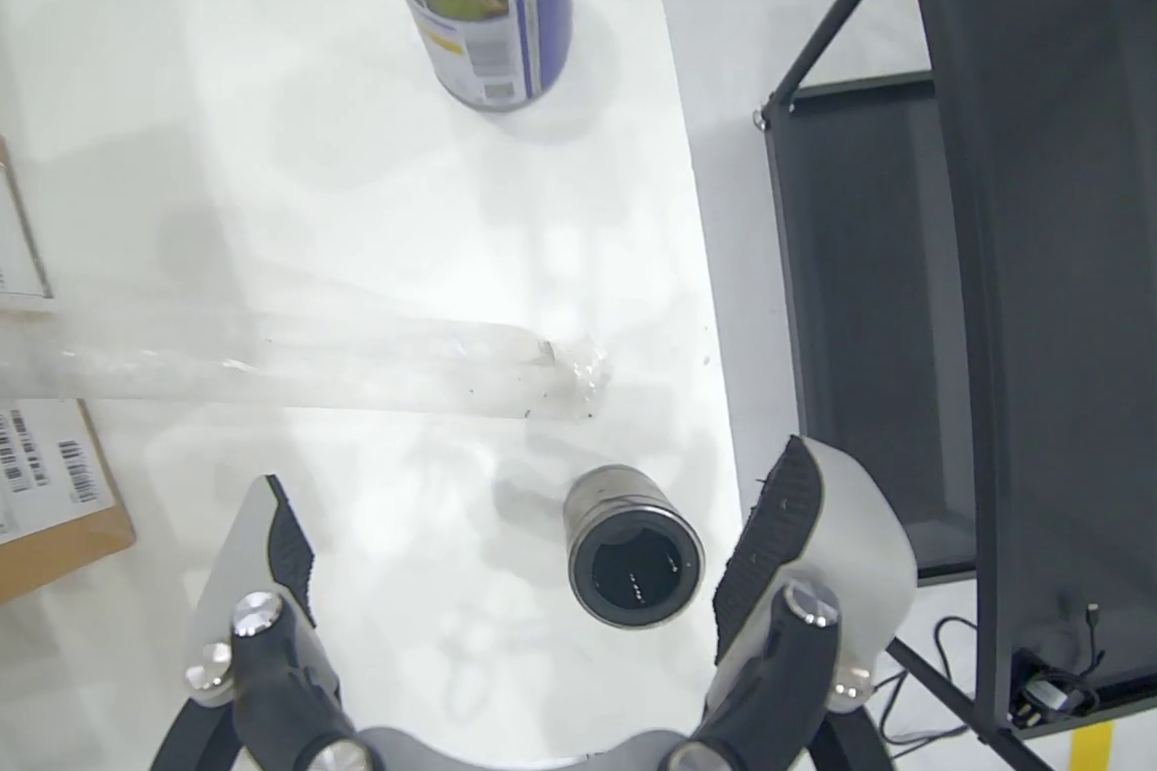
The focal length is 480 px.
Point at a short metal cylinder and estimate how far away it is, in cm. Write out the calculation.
Location: (634, 559)
Edge pixels: (567, 551), (698, 540)
Span in pixels = √((698 - 567)² + (551 - 540)²) = 131 px
Physical span ≈ 4.9 cm
Depth = focal length × physical span / span in pixels = 480 × 4.9 / 131 = 18.0 cm
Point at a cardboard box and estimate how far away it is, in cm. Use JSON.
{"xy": [14, 490], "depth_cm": 20.6}
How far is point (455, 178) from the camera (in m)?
0.223
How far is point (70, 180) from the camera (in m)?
0.233
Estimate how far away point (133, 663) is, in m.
0.282
